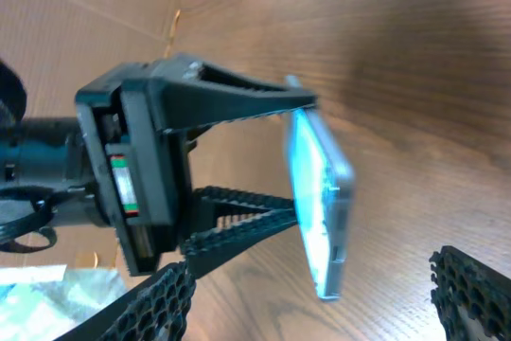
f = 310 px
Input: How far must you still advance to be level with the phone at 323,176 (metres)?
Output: Approx. 0.034 metres.
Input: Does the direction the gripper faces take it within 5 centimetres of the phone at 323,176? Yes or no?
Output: Yes.
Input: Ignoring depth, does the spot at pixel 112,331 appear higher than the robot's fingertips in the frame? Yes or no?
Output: No.
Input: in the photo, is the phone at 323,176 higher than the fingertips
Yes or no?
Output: Yes.
